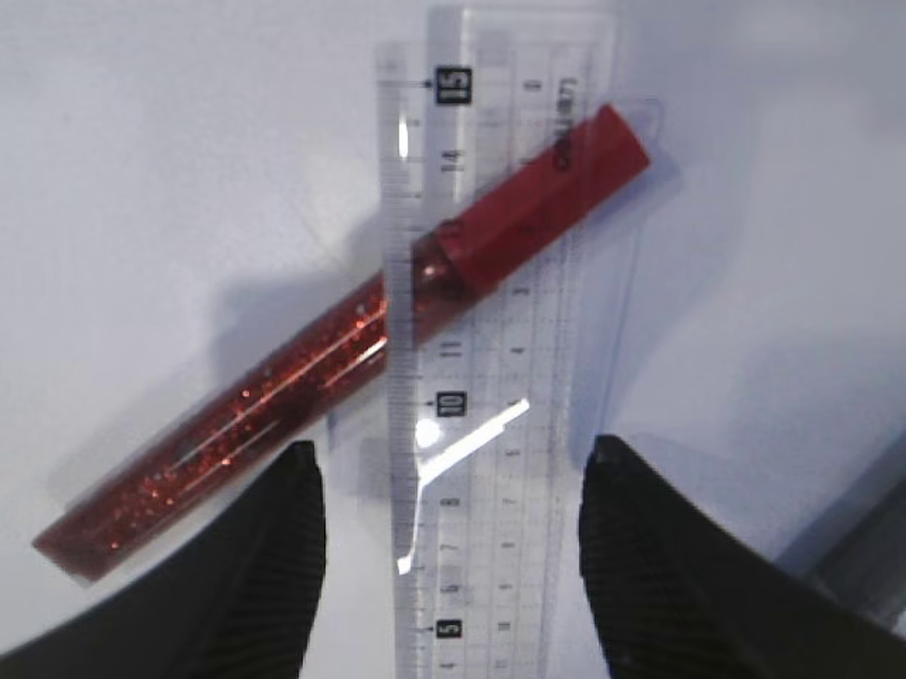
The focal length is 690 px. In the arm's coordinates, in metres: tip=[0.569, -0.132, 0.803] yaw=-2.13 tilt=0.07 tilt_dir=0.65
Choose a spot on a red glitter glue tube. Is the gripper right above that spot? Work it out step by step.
Red glitter glue tube: pixel (476, 248)
Where the gripper would land: (449, 453)
Offset right in the image ≈ 0.004 m
Offset up in the image ≈ 0.038 m
Image right, in the arm's axes = (cos(yaw), sin(yaw)) = (cos(-2.13), sin(-2.13)) = (-0.531, -0.848)
Image up, in the arm's axes = (-sin(yaw), cos(yaw)) = (0.848, -0.531)
Move = offset right · image right + offset up · image up = 0.004 · (-0.531, -0.848) + 0.038 · (0.848, -0.531) = (0.030, -0.024) m
New position = tip + move = (0.569, -0.132) + (0.030, -0.024) = (0.599, -0.156) m
Distance to move = √(0.030² + (-0.024)²) = 0.038 m
Lined up (within 0.02 m)? 0.038 ≥ 0.02, so no
